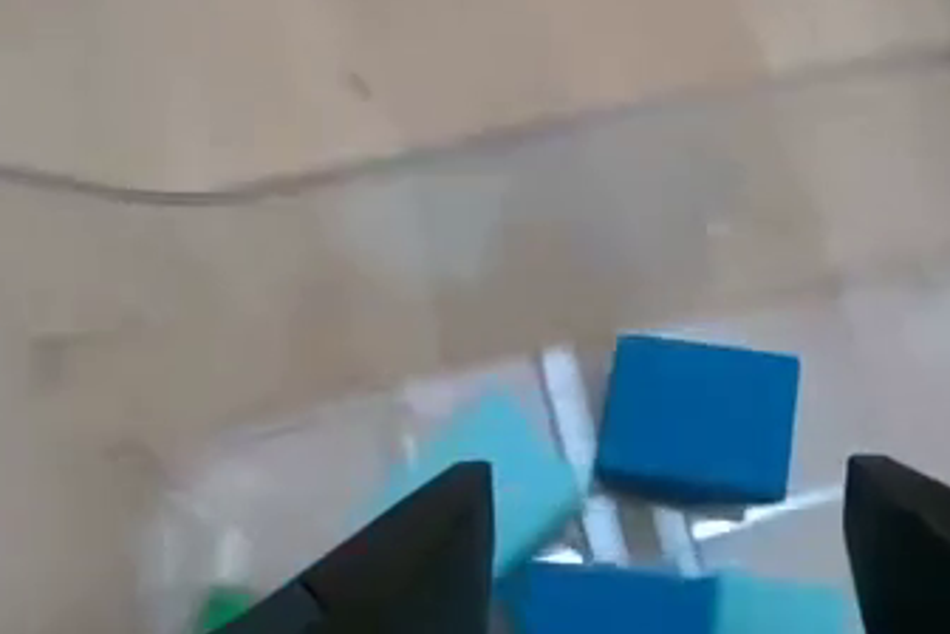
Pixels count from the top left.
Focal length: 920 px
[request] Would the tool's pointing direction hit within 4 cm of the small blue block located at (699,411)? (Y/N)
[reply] Y.
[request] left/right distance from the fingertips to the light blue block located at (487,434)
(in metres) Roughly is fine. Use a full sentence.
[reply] Taken left-right from the claw, the light blue block located at (487,434) is located 0.03 m left.
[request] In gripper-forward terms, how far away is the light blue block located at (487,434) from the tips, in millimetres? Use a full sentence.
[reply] Counting only the direction the gripper points, the light blue block located at (487,434) is ahead of the jaw tips by 72 mm.
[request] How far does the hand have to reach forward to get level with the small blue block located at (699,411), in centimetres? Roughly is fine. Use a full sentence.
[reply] Looking down the gripper's axis, the fingertips are behind the small blue block located at (699,411) by 7 cm.
